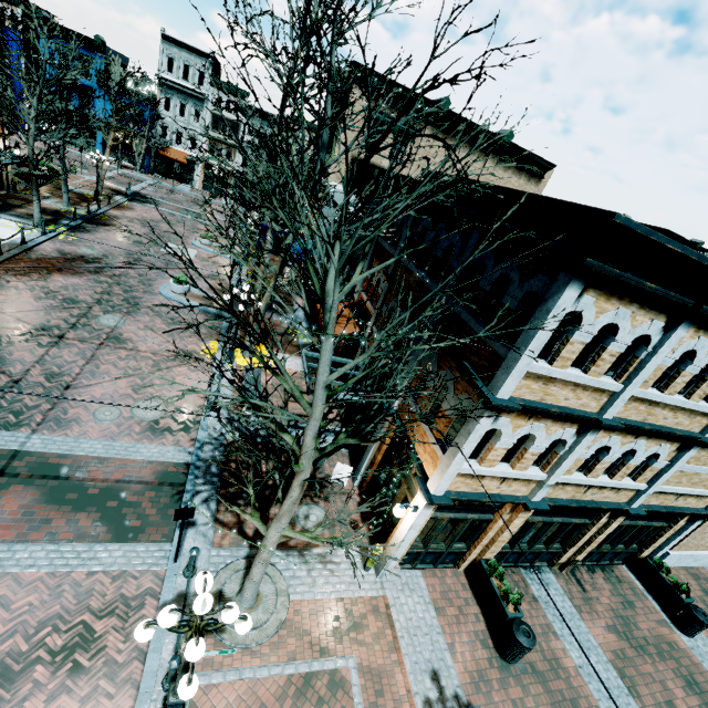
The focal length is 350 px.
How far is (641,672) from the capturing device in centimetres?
986

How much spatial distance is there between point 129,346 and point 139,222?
17.9 meters

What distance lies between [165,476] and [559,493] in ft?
35.7

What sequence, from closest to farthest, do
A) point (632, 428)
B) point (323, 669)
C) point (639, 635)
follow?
point (323, 669)
point (632, 428)
point (639, 635)

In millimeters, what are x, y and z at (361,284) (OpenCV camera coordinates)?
(349, -3360, 17203)

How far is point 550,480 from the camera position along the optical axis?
8734 millimetres

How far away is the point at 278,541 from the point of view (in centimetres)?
711

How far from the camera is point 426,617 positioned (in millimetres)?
9062

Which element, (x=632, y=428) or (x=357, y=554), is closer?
(x=632, y=428)

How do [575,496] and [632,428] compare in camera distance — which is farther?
[575,496]

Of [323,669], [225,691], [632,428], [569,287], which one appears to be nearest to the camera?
[569,287]

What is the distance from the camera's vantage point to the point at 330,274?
4949mm

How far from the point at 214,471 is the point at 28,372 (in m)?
7.12

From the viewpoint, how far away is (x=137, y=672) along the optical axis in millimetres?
6539

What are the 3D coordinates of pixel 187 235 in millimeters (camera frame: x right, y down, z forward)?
(-13514, -9653, 28734)

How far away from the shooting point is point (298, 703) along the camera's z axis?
6.85 meters

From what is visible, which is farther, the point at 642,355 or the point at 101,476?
the point at 101,476

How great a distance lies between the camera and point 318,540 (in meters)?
6.46

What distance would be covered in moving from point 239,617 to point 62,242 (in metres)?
23.5

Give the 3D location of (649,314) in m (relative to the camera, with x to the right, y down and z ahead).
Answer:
(5.60, -0.74, 6.70)

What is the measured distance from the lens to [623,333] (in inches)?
267

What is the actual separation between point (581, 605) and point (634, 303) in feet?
33.1

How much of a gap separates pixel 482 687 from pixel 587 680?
327 cm
